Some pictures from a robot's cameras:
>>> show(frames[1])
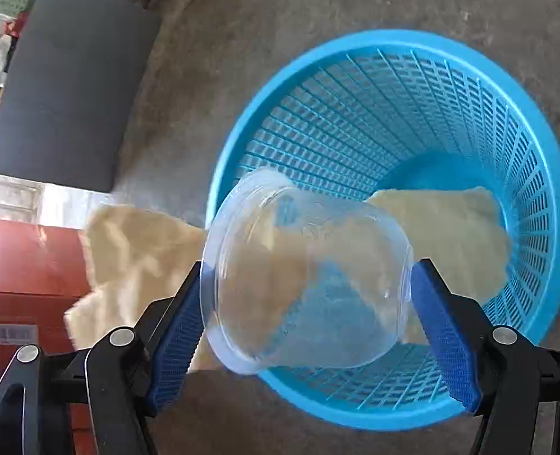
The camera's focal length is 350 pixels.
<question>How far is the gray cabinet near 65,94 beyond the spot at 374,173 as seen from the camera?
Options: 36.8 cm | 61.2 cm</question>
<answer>36.8 cm</answer>
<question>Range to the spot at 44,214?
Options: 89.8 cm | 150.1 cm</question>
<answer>150.1 cm</answer>
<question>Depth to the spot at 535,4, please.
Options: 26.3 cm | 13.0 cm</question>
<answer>26.3 cm</answer>
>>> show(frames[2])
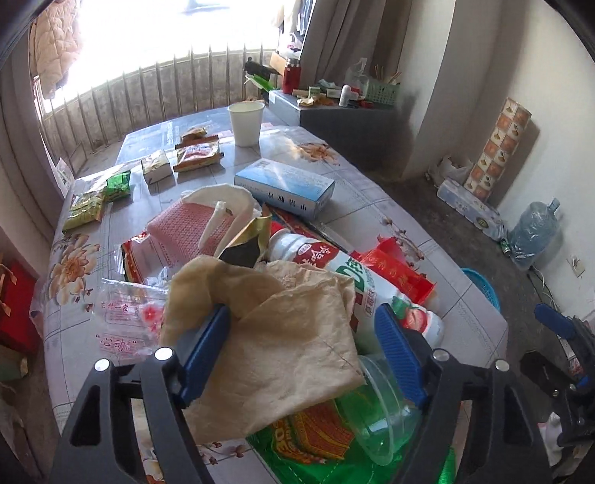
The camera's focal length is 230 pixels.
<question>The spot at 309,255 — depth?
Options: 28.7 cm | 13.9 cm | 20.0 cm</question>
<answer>20.0 cm</answer>
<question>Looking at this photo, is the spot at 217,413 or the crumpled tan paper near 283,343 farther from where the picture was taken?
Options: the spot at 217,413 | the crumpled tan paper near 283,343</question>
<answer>the crumpled tan paper near 283,343</answer>
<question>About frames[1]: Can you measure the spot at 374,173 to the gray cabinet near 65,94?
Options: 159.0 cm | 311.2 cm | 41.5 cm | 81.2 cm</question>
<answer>81.2 cm</answer>
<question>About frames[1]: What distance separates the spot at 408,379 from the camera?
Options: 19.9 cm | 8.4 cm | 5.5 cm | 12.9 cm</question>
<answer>19.9 cm</answer>
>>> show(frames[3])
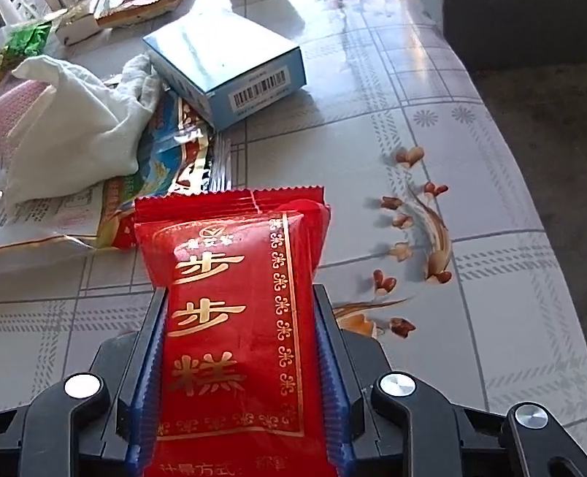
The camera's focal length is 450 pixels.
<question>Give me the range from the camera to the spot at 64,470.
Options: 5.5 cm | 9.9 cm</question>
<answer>5.5 cm</answer>
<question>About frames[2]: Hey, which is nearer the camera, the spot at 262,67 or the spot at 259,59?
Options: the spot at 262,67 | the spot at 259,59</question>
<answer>the spot at 262,67</answer>
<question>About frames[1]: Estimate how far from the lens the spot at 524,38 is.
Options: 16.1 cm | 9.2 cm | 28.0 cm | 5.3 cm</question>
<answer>28.0 cm</answer>
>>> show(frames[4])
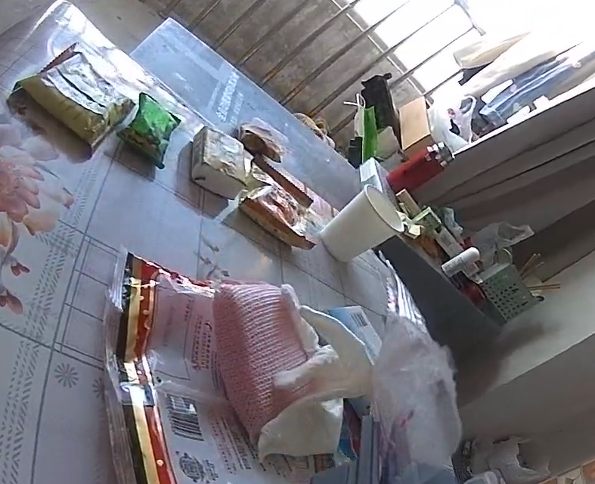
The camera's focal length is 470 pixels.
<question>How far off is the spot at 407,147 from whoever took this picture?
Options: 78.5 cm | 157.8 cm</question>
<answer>157.8 cm</answer>
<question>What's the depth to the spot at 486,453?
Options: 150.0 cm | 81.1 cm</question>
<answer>150.0 cm</answer>
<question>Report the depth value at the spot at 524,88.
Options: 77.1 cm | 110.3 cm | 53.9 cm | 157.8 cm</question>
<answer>157.8 cm</answer>
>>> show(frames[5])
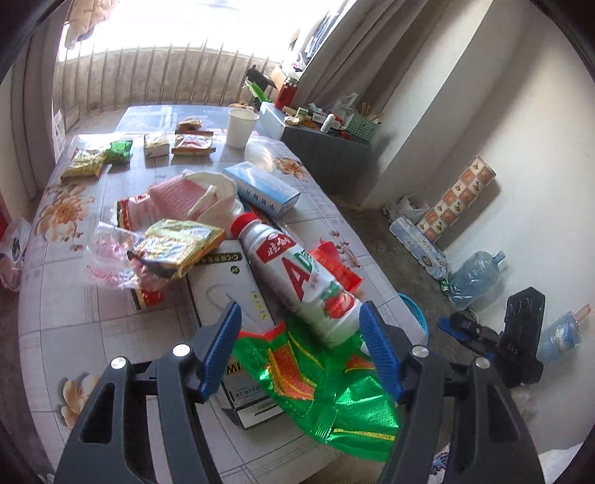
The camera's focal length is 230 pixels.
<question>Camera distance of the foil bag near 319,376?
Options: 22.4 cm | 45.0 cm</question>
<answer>22.4 cm</answer>
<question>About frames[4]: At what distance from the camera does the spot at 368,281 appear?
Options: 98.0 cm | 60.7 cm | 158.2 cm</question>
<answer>60.7 cm</answer>
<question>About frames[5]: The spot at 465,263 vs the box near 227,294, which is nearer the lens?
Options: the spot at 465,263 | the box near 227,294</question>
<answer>the box near 227,294</answer>
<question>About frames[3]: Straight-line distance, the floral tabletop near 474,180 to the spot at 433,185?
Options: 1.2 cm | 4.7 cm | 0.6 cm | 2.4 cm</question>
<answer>2.4 cm</answer>
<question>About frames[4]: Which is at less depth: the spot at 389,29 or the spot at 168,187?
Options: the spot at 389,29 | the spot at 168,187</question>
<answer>the spot at 168,187</answer>
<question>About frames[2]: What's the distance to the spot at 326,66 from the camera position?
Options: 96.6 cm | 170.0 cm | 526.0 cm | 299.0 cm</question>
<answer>96.6 cm</answer>
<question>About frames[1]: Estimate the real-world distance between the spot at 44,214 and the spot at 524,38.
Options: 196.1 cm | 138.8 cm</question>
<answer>196.1 cm</answer>
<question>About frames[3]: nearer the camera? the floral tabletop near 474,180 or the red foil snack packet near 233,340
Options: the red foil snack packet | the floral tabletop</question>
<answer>the red foil snack packet</answer>
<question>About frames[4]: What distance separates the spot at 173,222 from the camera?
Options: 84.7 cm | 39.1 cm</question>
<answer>39.1 cm</answer>
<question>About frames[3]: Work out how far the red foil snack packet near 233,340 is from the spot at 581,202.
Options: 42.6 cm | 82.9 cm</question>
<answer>82.9 cm</answer>
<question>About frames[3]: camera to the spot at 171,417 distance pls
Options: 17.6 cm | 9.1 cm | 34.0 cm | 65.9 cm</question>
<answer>9.1 cm</answer>
